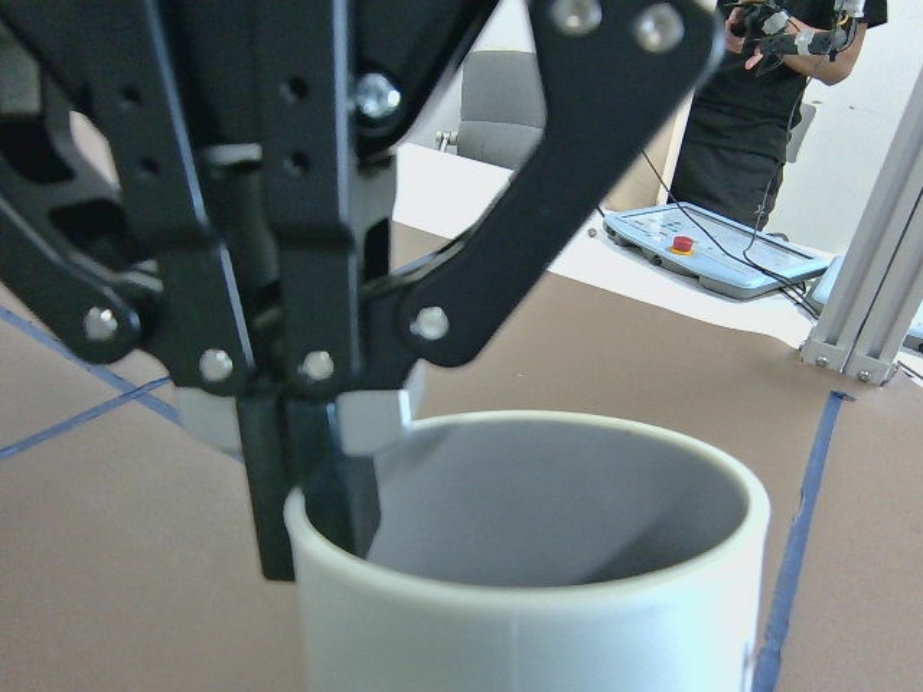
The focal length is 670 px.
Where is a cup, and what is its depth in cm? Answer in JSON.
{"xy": [558, 551], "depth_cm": 16.0}
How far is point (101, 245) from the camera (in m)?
0.11
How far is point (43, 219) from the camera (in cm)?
10.2
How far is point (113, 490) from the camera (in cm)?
37.0
